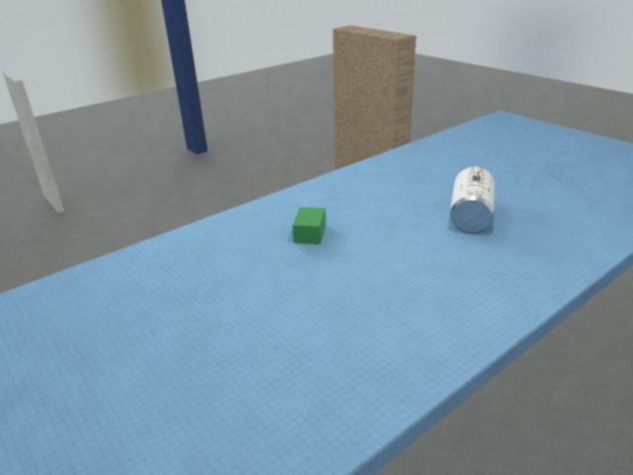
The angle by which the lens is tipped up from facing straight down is 59 deg.
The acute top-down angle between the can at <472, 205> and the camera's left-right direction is 74 deg.
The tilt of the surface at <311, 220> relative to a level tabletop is 0 deg.
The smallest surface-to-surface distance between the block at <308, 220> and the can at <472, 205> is 0.20m.
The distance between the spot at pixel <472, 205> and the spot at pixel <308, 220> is 0.25m.
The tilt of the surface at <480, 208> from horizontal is 89 deg.
